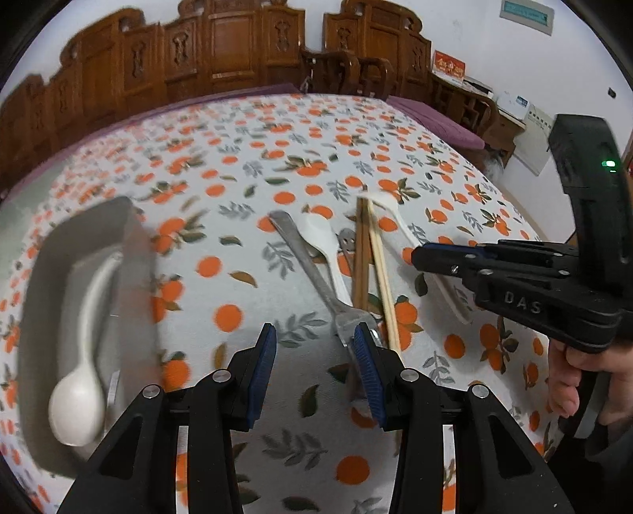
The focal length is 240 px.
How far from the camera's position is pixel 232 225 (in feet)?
0.696

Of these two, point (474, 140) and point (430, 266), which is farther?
point (474, 140)

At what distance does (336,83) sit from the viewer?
25.12 inches

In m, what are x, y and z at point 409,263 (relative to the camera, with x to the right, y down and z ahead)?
(0.084, -0.005, 0.208)

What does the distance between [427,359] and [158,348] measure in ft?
0.637

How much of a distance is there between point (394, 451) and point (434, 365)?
6.9 cm

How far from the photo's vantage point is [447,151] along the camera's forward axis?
1.305ft

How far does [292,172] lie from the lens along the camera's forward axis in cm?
27.1

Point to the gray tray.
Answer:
[48, 253]

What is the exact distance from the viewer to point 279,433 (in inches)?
4.75

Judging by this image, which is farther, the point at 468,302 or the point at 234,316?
the point at 468,302

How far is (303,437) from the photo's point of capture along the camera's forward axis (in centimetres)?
12.1

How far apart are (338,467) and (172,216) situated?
0.843ft

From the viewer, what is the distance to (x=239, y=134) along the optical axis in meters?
0.329

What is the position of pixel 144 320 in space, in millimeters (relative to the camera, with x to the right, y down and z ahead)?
(-115, 34, 132)

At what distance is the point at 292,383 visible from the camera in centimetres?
14.1

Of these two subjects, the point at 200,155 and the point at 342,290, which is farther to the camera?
the point at 200,155

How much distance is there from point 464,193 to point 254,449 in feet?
1.278
